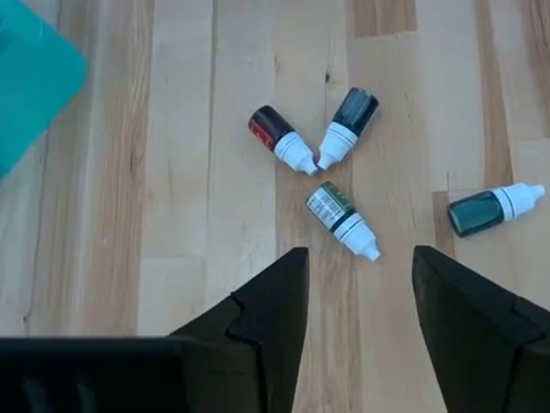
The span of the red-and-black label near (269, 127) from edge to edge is 0.9 inches.
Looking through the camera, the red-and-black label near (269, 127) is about 8.8 inches away.
